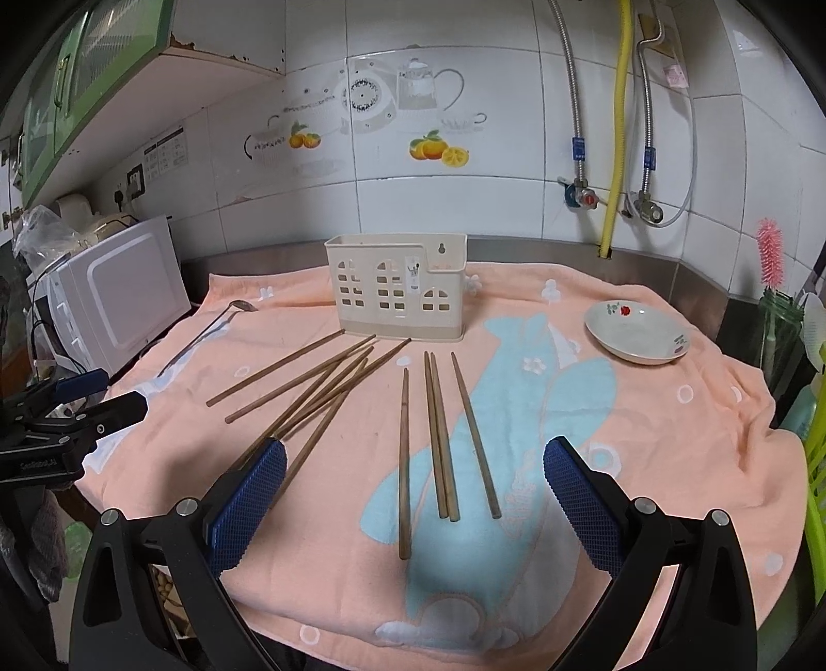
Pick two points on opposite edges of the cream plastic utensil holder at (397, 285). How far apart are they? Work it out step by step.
Physical size ≈ 15.4 cm
Edge pixels: (395, 234), (395, 337)
Apparent size = 337 - 234 = 103 px
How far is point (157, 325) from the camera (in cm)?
51.9
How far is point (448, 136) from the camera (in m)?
0.440
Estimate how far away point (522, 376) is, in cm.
37.9
